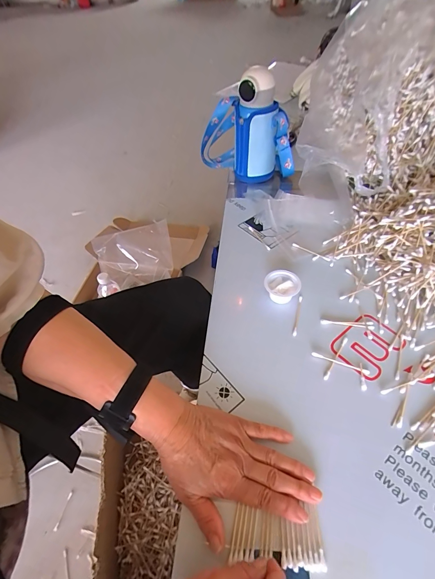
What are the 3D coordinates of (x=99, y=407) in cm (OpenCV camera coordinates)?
(-12.1, 12.1, 30.4)

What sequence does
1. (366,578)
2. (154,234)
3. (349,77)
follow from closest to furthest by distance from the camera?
(366,578) → (349,77) → (154,234)

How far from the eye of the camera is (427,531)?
0.287 m

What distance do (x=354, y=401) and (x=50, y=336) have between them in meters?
0.350

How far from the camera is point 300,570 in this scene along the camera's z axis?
27.3cm

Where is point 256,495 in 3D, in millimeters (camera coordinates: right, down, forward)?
(38, 204, 296)

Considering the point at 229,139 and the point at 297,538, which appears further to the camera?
the point at 229,139

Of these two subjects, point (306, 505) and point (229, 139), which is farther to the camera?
point (229, 139)

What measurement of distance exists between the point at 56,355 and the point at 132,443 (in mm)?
551

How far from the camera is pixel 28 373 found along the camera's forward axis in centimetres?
29.1

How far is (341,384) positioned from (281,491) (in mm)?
149

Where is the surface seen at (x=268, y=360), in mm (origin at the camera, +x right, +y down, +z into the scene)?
(71, 98, 415)

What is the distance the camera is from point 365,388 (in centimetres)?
37.3

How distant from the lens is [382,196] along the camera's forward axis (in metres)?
0.561

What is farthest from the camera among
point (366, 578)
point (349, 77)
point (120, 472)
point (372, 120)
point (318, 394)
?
point (120, 472)

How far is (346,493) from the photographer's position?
0.312m

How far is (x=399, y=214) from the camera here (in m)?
0.456

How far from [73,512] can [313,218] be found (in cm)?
82.9

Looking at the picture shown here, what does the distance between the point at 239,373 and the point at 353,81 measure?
1.966 feet

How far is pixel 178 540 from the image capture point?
1.958 ft

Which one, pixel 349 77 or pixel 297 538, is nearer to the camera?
pixel 297 538

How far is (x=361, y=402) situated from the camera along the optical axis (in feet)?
1.195

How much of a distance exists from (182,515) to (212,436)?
1.460ft
